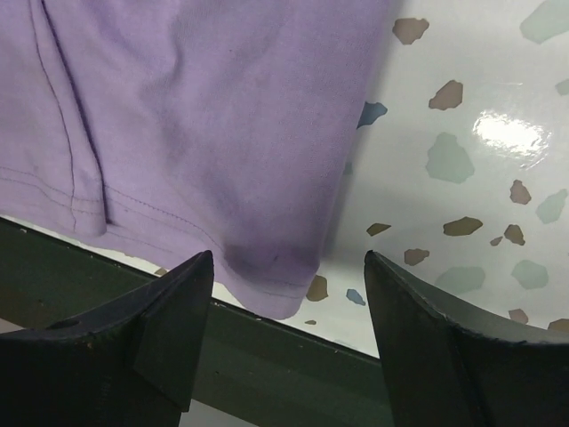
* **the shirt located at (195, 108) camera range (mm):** 139
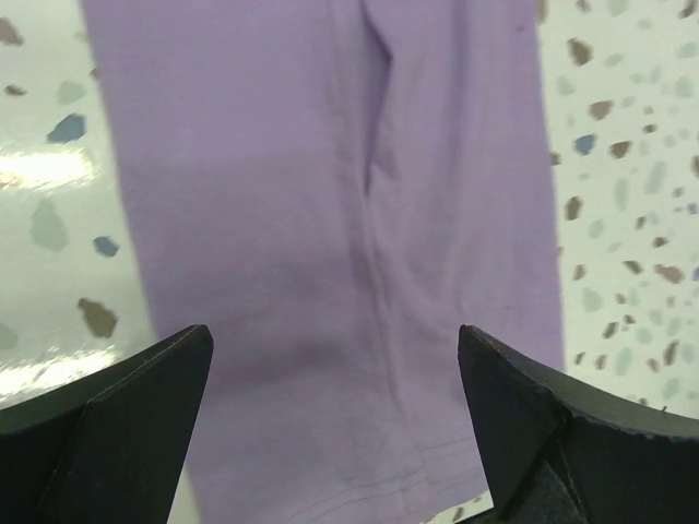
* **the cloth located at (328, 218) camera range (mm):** 214
